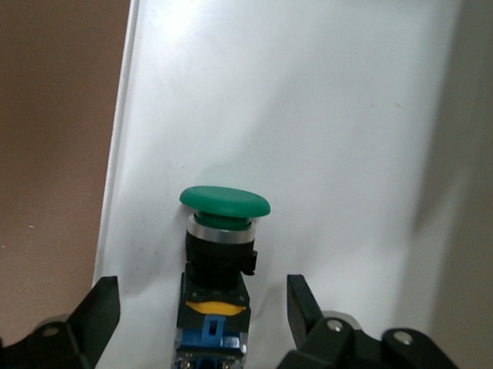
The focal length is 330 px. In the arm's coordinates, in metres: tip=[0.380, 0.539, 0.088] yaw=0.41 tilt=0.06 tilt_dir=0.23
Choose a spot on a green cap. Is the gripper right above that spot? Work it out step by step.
Green cap: at (226, 209)
Spot straight below the gripper: (202, 285)
Gap right in the image ≈ 0.011 m
Gap up in the image ≈ 0.045 m
Image right, in the arm's axes = (cos(yaw), sin(yaw)) = (cos(0.41), sin(0.41)) = (0.917, 0.399)
Image up, in the arm's axes = (-sin(yaw), cos(yaw)) = (-0.399, 0.917)
Move = gap right * image right + gap up * image up = 0.011 * (0.917, 0.399) + 0.045 * (-0.399, 0.917) = (-0.008, 0.046) m
New position = tip + move = (0.380, 0.539) + (-0.008, 0.046) = (0.372, 0.585) m
Distance to move = sqrt((-0.008)^2 + 0.046^2) = 0.047 m
Lined up (within 0.02 m)? 0.047 >= 0.02, so no
